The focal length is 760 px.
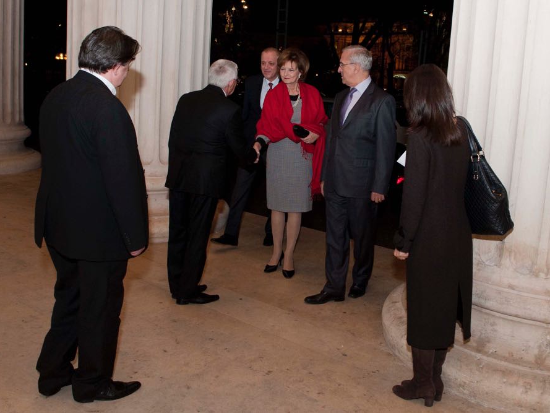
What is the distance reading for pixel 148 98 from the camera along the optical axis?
7362 millimetres

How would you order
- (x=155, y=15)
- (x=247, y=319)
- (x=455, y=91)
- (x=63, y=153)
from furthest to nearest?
(x=155, y=15), (x=247, y=319), (x=455, y=91), (x=63, y=153)

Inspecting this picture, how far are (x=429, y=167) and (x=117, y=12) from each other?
4327mm

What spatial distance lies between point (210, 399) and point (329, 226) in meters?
2.05

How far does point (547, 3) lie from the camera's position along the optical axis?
3.90 m

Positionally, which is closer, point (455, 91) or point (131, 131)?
point (131, 131)

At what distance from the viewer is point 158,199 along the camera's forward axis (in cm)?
756

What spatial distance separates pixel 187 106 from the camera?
5.41 metres

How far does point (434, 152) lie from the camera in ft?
12.4

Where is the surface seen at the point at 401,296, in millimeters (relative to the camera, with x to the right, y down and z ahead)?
(871, 623, 5225)

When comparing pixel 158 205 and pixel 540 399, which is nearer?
pixel 540 399

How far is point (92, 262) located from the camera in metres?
3.74

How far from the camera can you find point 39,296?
18.4 ft

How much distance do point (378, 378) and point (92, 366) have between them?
5.56ft

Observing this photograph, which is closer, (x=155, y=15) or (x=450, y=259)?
(x=450, y=259)

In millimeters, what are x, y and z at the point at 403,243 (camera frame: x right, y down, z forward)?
(666, 189, 3918)

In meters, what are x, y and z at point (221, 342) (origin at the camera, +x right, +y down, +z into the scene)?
(-0.35, 0.89, 4.93)

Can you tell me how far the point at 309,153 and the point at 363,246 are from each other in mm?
891

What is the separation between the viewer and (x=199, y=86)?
299 inches

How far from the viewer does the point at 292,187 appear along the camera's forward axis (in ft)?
20.3

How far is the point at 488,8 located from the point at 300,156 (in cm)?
235

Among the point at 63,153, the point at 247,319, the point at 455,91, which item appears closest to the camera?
the point at 63,153

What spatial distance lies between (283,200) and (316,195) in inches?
11.3
